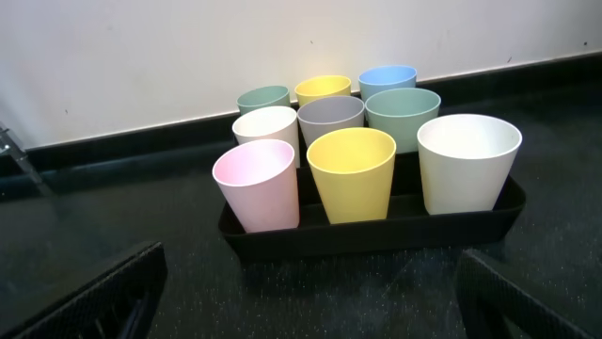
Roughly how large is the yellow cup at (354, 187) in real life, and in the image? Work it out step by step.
Physical span ≈ 9.1 cm
Opposite edges: (349, 128), (358, 221)
Apparent span = √((358 - 349)² + (221 - 128)²) = 93 px
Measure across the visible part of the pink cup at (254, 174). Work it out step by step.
Physical span ≈ 9.1 cm
Opposite edges: (251, 141), (260, 231)
Apparent span = √((260 - 251)² + (231 - 141)²) = 90 px
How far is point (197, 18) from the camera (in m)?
0.460
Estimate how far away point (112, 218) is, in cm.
41.5
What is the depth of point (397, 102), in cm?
37.1
